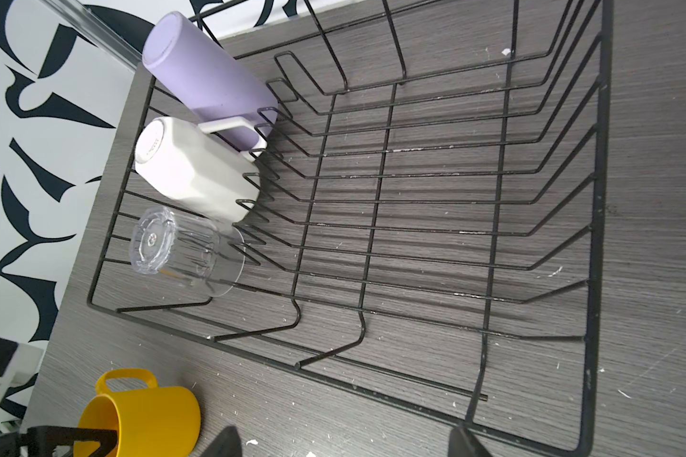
Q: how wide would u say the lilac tumbler is
Use inches.
A: The breadth of the lilac tumbler is about 2.6in.
